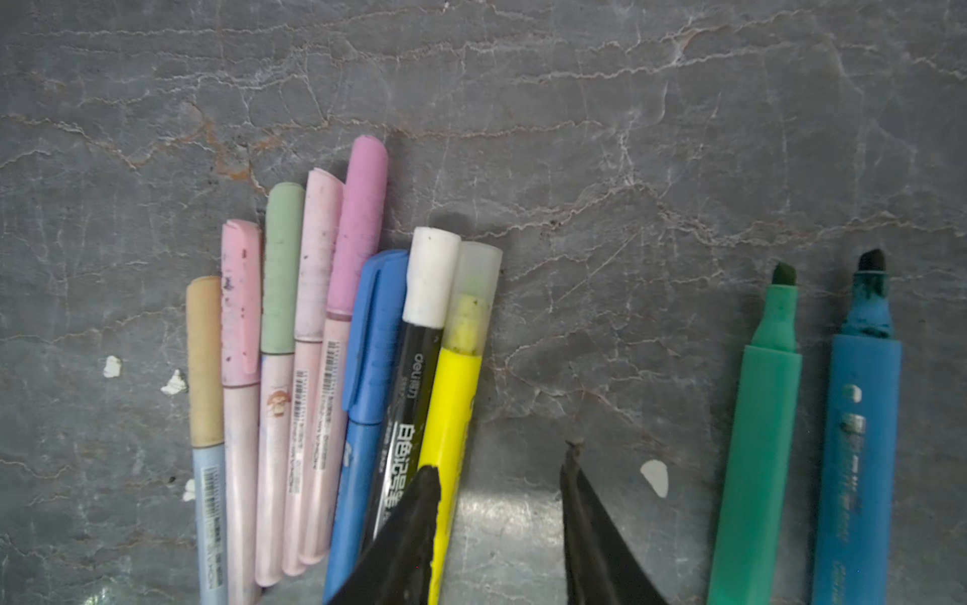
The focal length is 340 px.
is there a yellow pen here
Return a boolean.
true
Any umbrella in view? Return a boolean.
false
